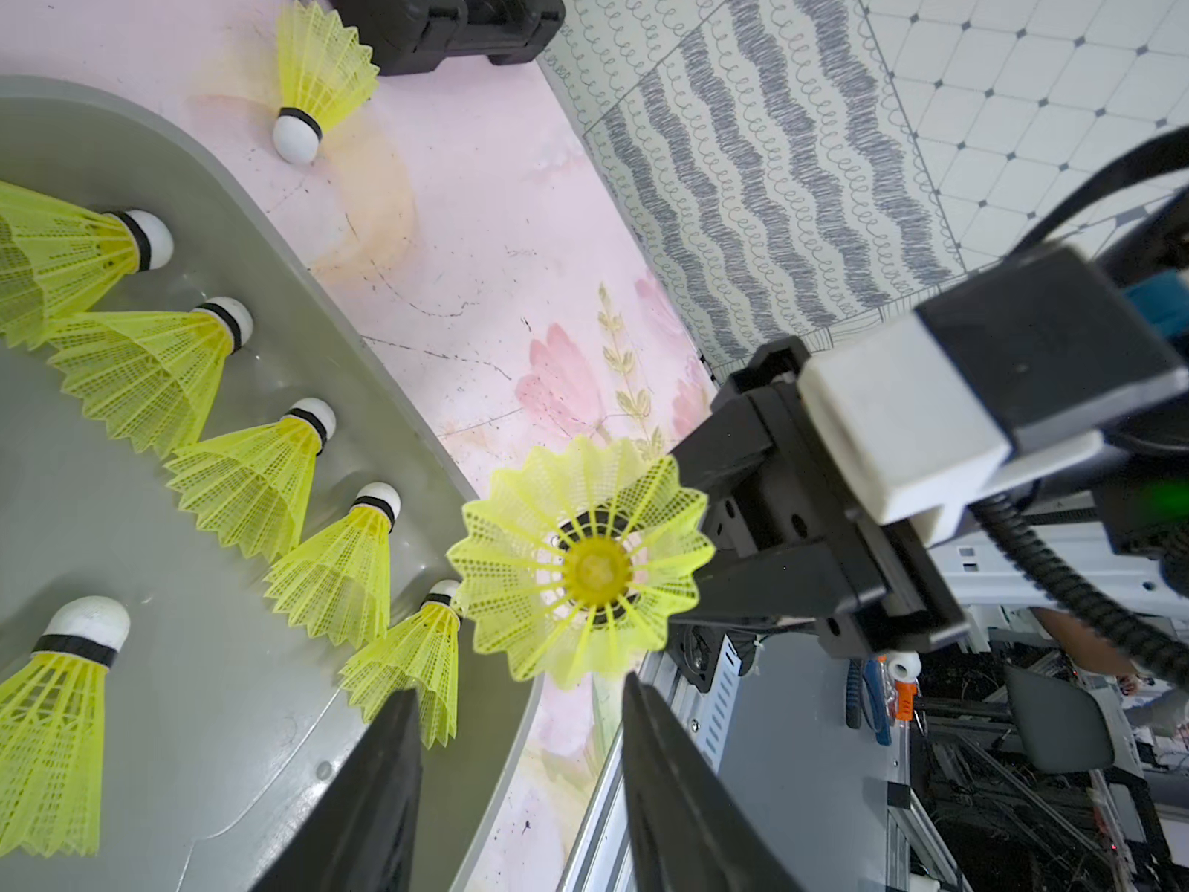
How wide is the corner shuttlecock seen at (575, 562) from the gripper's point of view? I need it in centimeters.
My estimate is 6.8 cm.
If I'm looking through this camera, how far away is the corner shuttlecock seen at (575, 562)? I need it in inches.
Close to 5.7 in.
